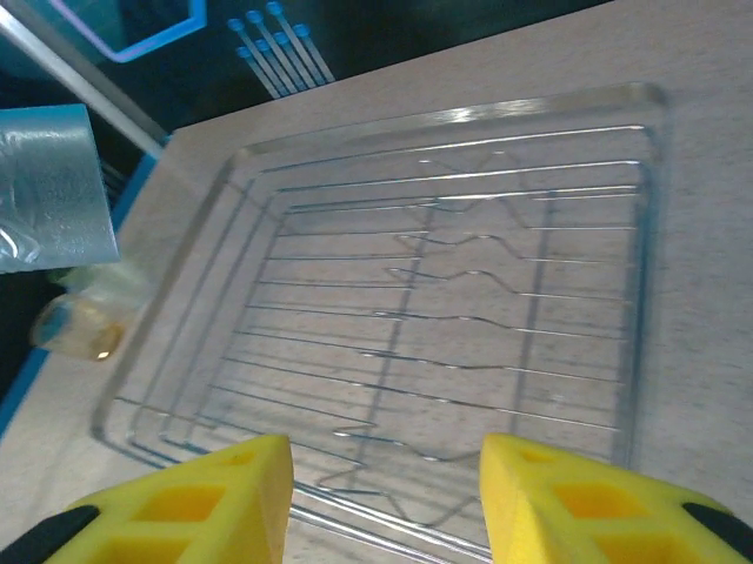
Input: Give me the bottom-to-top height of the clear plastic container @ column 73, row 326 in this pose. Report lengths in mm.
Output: Its top is 77 mm up.
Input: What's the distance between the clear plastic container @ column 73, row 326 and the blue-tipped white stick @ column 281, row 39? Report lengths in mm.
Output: I get 475 mm.
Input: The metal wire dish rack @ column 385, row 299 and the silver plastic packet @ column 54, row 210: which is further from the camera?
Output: The metal wire dish rack is farther.
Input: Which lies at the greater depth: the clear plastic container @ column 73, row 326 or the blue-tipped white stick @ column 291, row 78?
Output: The blue-tipped white stick is the farther one.
